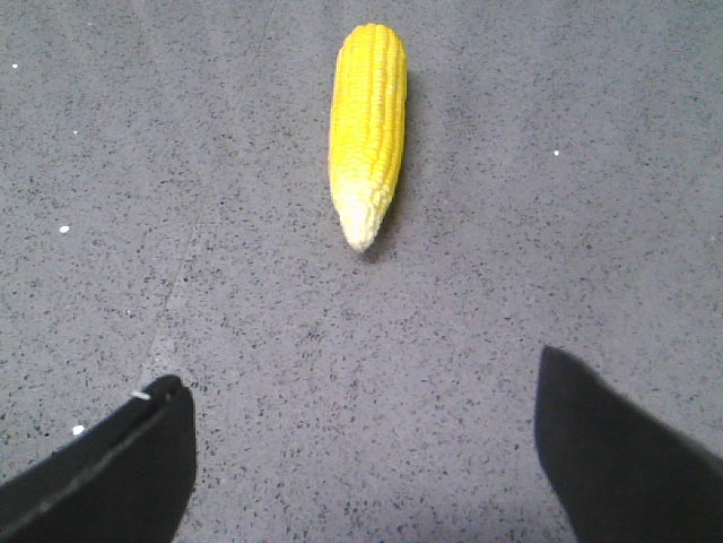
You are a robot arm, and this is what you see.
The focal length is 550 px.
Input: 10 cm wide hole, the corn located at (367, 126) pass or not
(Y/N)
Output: Y.
